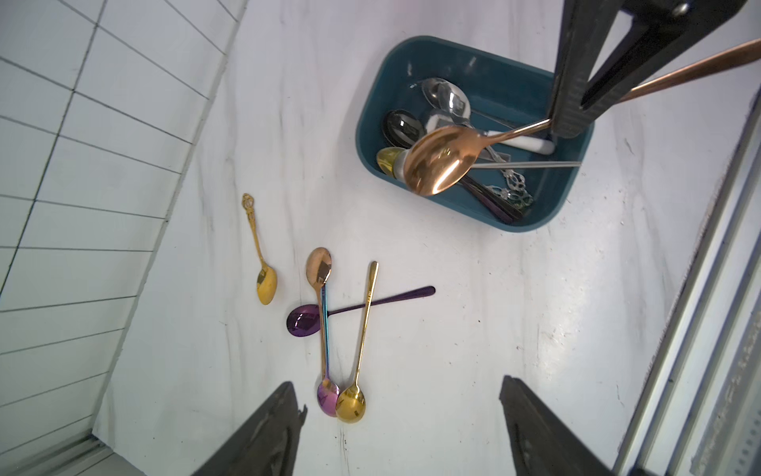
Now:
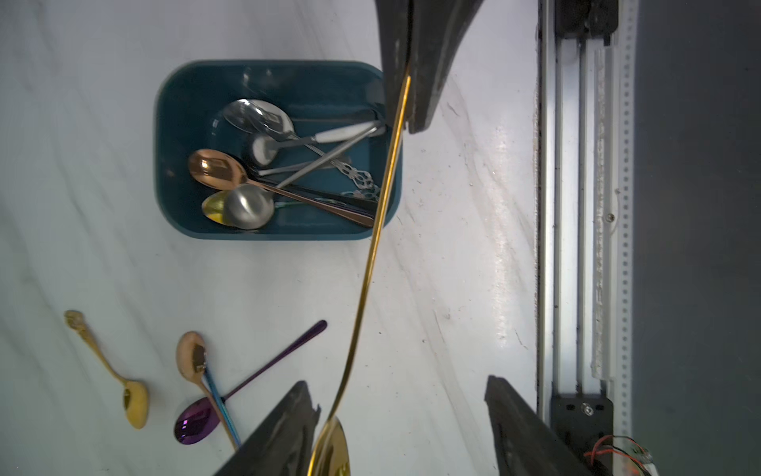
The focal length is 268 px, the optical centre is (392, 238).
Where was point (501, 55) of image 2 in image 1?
[701, 110]
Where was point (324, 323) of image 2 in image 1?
[432, 289]
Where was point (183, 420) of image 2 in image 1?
[299, 313]
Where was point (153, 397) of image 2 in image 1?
[279, 286]
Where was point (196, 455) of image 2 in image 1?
[289, 348]
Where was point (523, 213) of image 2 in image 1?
[670, 272]
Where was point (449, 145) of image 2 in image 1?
[613, 178]
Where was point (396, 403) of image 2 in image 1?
[469, 391]
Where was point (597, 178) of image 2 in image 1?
out of view
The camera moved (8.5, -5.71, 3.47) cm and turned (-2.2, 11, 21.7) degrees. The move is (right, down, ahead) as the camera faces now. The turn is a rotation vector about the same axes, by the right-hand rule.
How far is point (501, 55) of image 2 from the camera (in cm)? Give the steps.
In image 1: (701, 110)
Lens distortion: small, but non-square pixels can throw off triangulation
Depth: about 32.1 cm
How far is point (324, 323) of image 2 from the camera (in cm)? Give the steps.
In image 1: (432, 289)
Lens distortion: small
Without the rotation = (432, 289) rotated by (2.2, -11, -21.7) degrees = (395, 269)
Disparity in x = 395 - 324 = 71 px
Pixels from centre = 395 - 392 = 3 px
Depth = (focal length * move right - pixels from centre * move ahead) / disparity = (268 * 8.5 - 3 * 3.47) / 71 = (2278 - 10.41) / 71 = 2267.59 / 71 = 31.9 cm
